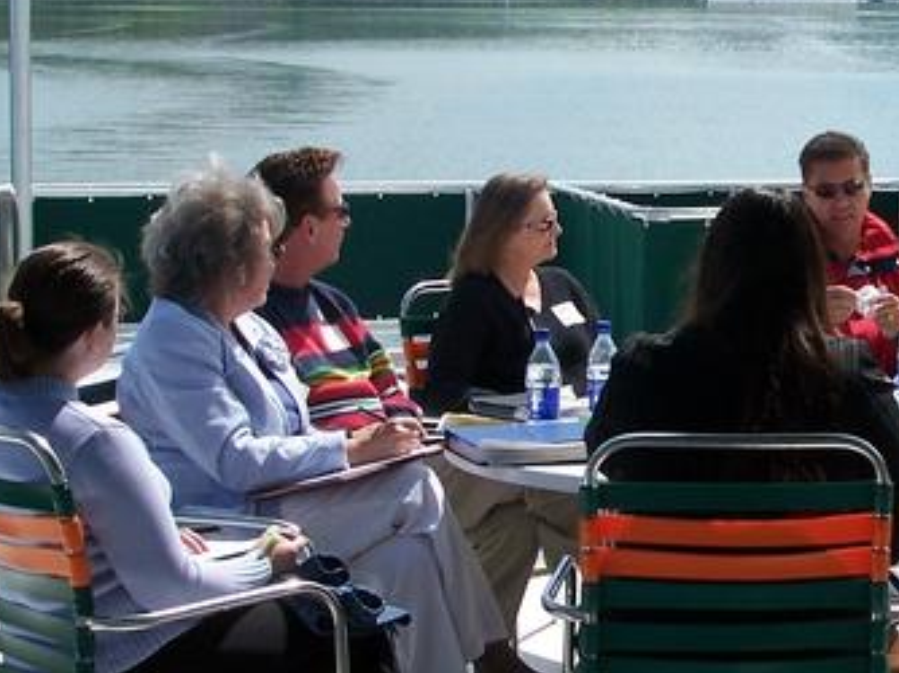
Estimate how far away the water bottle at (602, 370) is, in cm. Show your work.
Opposite edges: (609, 321), (589, 408)
Physical span: about 18.1 cm
Apparent span = sqrt((609 - 589)^2 + (408 - 321)^2) = 89 px
Focal length: about 2490 px
Distance = focal length * physical span / apparent span = 2490 * 18.1 / 89 = 506.4 cm
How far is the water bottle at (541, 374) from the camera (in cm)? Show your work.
Opposite edges: (544, 329), (543, 420)
Physical span: about 17.8 cm
Apparent span = sqrt((544 - 543)^2 + (420 - 329)^2) = 91 px
Distance = focal length * physical span / apparent span = 2490 * 17.8 / 91 = 487.1 cm
